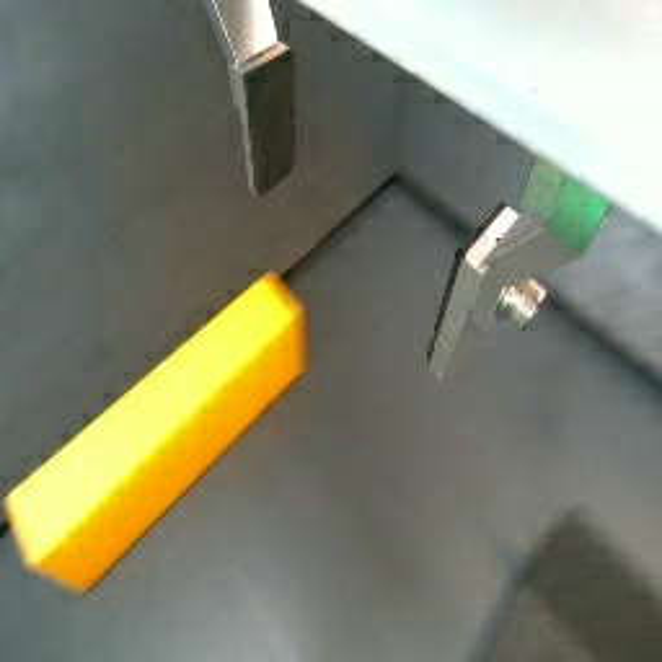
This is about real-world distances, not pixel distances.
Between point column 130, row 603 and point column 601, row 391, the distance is thirty centimetres.
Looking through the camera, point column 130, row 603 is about twenty-one centimetres away.
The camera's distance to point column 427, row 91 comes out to thirty-four centimetres.
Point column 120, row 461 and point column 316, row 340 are fourteen centimetres apart.
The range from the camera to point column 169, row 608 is twenty-one centimetres.
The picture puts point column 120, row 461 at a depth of nineteen centimetres.
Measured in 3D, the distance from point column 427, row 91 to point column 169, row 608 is thirty-three centimetres.
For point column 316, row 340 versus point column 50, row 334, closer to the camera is point column 50, row 334.
